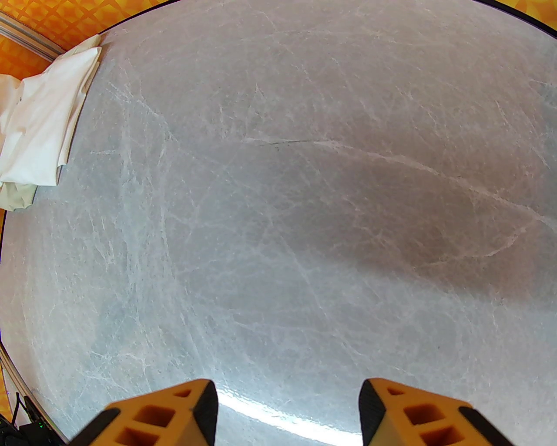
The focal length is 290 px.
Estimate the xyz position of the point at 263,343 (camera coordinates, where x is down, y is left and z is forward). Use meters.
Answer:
(0.072, 0.012, 0.192)

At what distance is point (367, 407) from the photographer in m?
0.081

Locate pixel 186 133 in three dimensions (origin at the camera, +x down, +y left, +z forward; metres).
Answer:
(-0.092, 0.083, 0.237)

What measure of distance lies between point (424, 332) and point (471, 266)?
2.10 inches

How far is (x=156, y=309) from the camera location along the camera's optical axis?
0.221 meters

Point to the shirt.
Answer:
(43, 126)

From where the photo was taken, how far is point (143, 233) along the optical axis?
23.5 centimetres

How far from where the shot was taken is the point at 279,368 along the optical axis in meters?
0.186

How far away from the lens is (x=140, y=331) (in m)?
0.223

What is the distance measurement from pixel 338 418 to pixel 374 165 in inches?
6.90

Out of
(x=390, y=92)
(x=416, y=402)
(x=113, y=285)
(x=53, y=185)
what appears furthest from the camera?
(x=53, y=185)

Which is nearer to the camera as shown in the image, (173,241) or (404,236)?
(404,236)

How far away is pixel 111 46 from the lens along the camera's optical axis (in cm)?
33.1

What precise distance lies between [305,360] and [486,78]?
0.267 metres

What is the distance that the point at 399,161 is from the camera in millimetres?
183

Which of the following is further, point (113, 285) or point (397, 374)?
point (113, 285)

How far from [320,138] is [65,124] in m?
0.365

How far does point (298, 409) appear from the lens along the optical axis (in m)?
0.178
